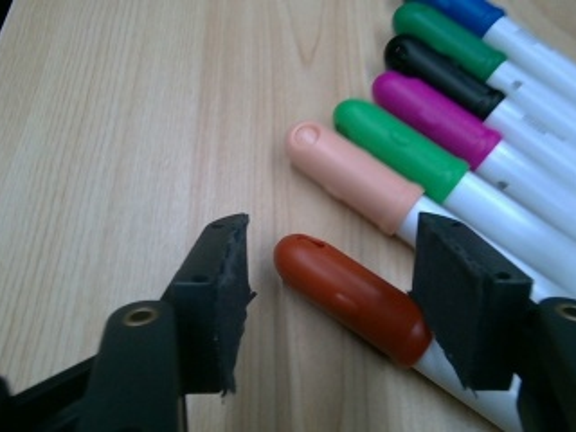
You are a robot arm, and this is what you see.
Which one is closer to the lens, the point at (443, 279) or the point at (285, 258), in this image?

point at (443, 279)

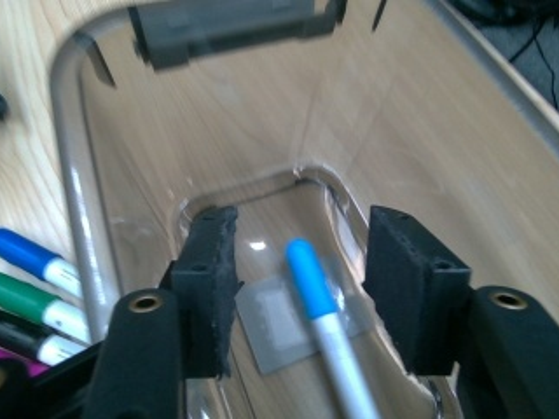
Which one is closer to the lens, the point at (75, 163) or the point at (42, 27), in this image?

point at (75, 163)

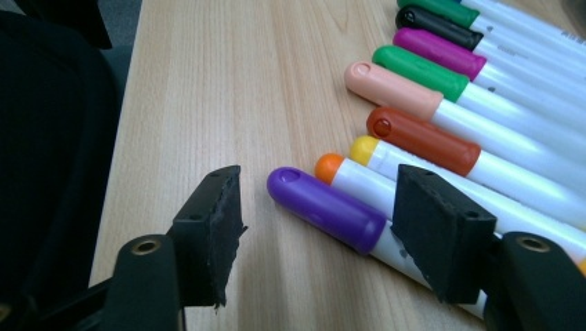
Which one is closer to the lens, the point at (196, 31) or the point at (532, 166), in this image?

point at (532, 166)

